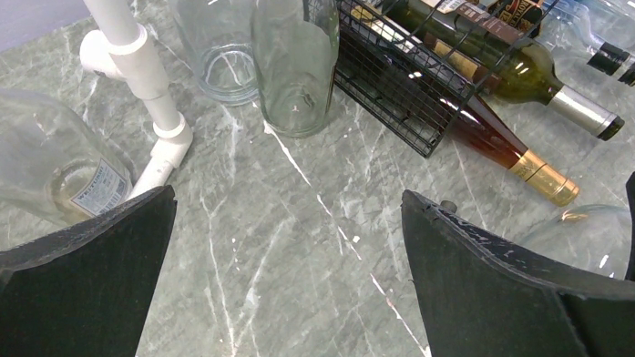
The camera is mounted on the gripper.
Q1. Image-frame direction for moving the white pipe stand near (117, 53) into line with the gripper: left or right?
A1. right

Q2. Does the white pipe stand near (117, 53) lie farther from the camera than the green bottle, or closer to it?
A2. closer

Q3. Getting the green bottle to the white pipe stand near (117, 53) means moving it which way on screen, right or left?
A3. left

